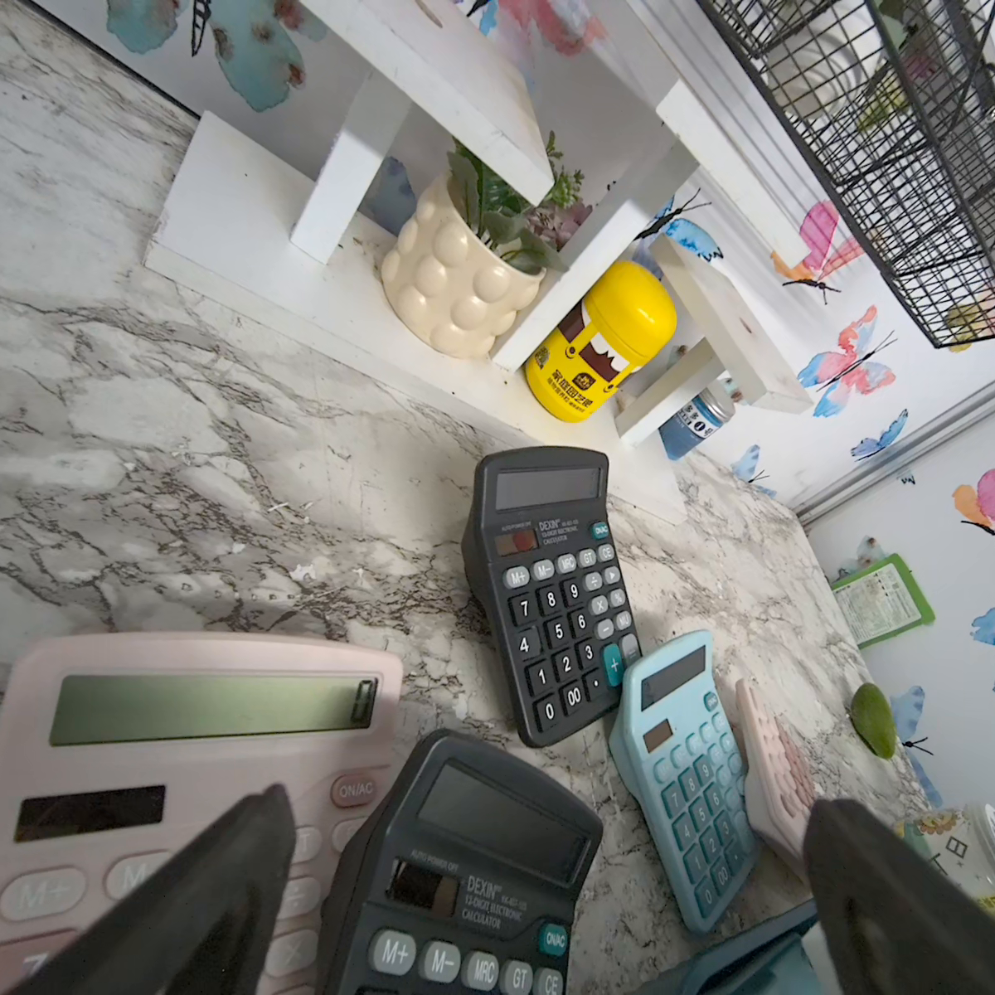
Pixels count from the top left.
> In relation to the black calculator at (541,565), is the pink calculator at (148,727) right or left in the image?
[1] left
[2] right
1
> Image-frame direction for moving the keys-up blue calculator at (674,751) into line with the gripper: left or right?
[1] left
[2] right
1
> Choose right or left: where is the cream vase relative to the pink calculator at (148,727) in the photo?
[1] left
[2] right
2
> To reach the cream vase, does the gripper need to move down or up in the image?
[1] down
[2] up
2
> To get the pink calculator at (148,727) over to the cream vase, would it have to move closer to the camera or farther from the camera?
[1] closer
[2] farther
2
> To get the pink calculator at (148,727) over to the keys-up blue calculator at (674,751), would it have to move closer to the camera or farther from the camera?
[1] farther
[2] closer
1
